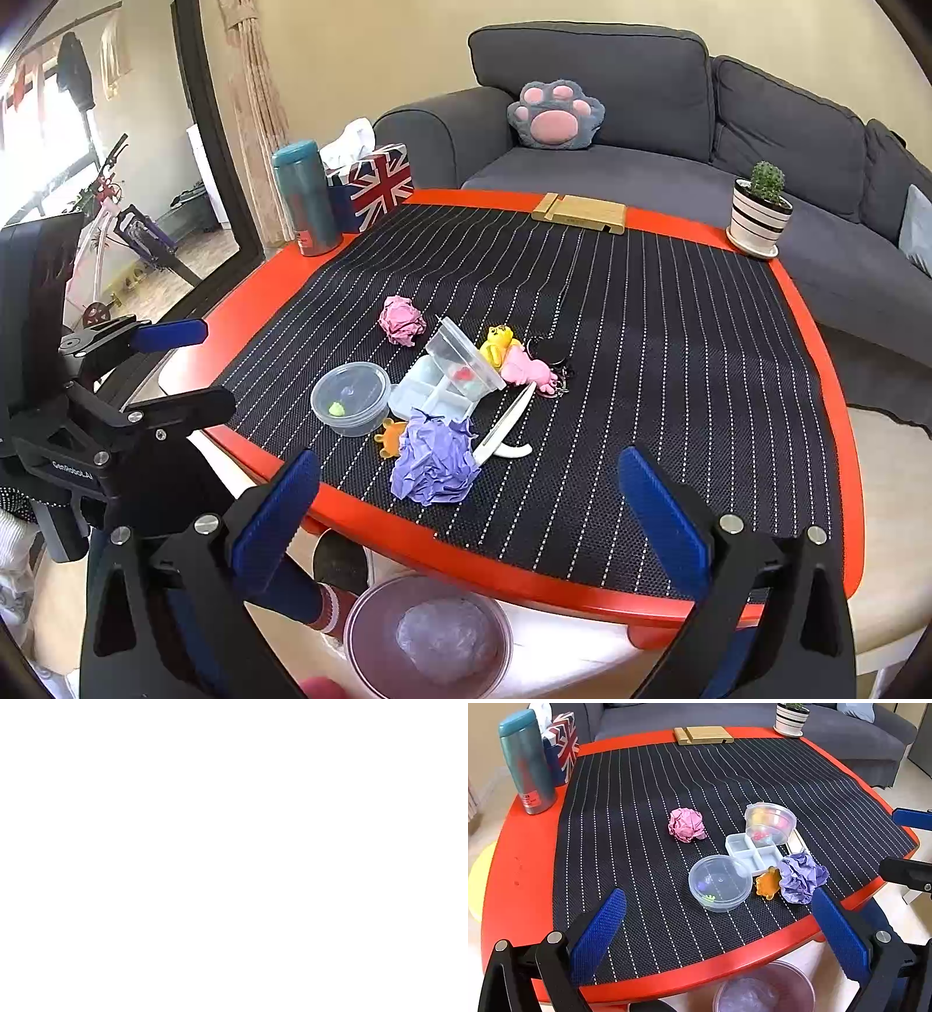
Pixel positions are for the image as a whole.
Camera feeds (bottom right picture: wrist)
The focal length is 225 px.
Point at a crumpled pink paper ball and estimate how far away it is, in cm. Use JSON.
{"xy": [686, 824], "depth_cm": 25.2}
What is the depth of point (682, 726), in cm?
65.1
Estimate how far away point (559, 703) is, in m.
0.439
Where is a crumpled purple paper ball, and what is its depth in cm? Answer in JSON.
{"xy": [803, 877], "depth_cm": 20.4}
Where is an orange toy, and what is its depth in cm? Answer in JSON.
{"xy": [768, 883], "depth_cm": 22.0}
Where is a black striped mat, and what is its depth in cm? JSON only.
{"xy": [643, 799], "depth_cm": 30.6}
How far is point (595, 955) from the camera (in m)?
0.069
